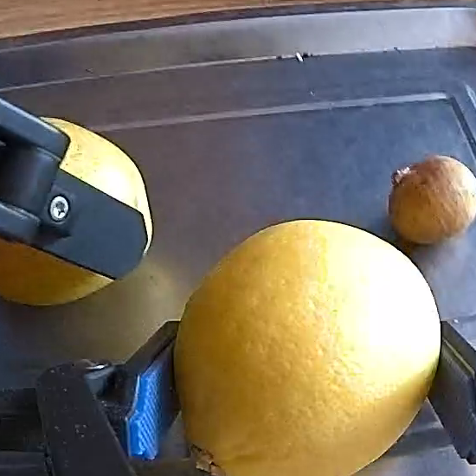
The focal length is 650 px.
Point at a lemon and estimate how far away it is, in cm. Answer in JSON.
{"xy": [305, 355], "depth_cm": 10.8}
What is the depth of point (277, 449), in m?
0.108
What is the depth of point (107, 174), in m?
0.168
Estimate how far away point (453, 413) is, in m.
0.109
